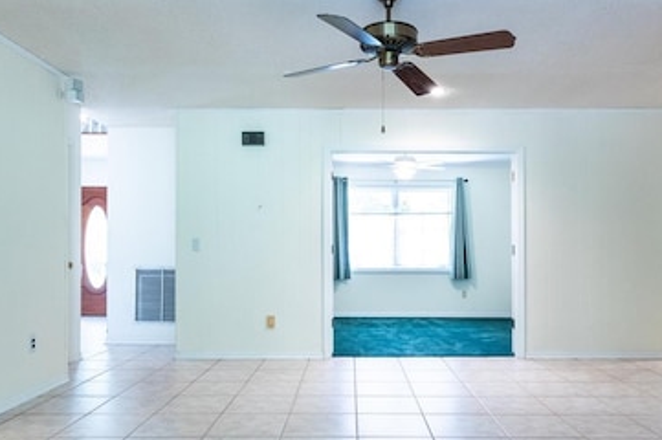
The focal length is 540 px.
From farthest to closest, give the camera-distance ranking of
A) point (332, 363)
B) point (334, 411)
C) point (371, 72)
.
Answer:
point (332, 363)
point (371, 72)
point (334, 411)

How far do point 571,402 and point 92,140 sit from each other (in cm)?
725

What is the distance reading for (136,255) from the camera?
236 inches

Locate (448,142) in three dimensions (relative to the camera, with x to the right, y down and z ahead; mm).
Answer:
(1118, -722, 5041)

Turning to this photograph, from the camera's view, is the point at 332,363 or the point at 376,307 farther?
the point at 376,307

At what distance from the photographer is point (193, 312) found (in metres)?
5.05

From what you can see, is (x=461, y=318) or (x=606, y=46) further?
(x=461, y=318)

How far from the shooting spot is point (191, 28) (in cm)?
333

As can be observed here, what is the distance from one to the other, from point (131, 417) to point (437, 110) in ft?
11.8

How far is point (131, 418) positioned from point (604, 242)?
419 cm

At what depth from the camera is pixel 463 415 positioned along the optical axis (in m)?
3.15

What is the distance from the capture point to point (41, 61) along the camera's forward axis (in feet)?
13.2

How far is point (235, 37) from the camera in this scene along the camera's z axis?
3432mm

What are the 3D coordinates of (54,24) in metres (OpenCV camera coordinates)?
(-1.60, -1.12, 3.36)

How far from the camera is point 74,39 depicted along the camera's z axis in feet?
11.7

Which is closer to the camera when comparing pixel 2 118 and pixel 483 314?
pixel 2 118

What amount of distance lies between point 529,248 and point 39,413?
4.06 m

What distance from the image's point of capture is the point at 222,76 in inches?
165

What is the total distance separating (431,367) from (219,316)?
2.01 m

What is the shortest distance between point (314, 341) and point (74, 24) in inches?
122

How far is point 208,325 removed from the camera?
16.5 ft

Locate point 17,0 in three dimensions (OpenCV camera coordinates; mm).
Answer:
(-1640, -1143, 3067)

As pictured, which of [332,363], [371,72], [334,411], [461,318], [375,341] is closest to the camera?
[334,411]
